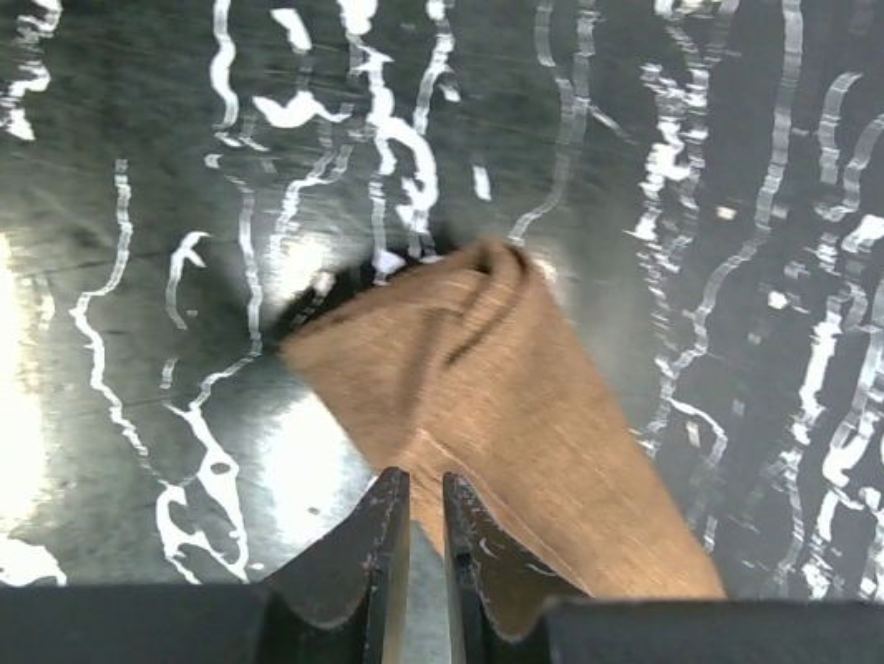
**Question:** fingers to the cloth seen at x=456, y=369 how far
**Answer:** approx 51 mm

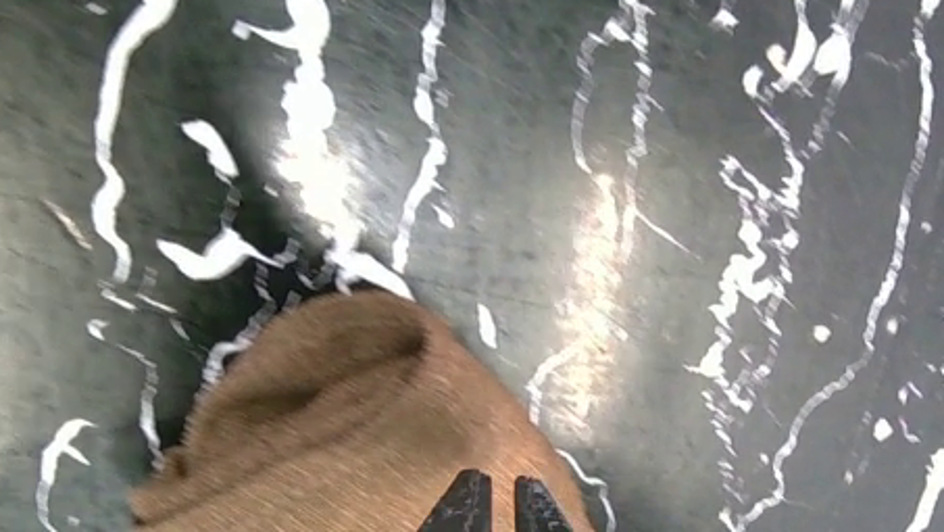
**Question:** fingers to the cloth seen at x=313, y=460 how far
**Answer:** approx 36 mm

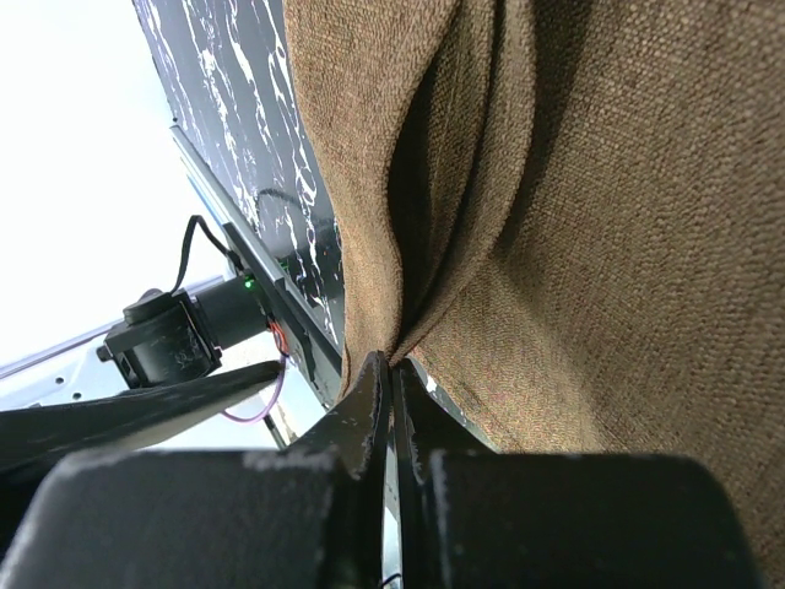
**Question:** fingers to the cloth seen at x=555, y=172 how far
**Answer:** approx 76 mm

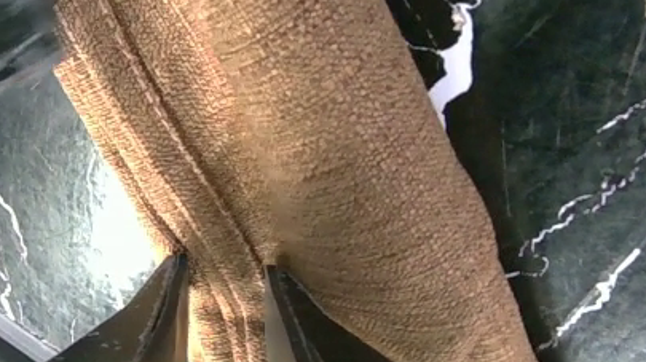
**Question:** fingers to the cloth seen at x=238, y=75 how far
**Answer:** approx 56 mm

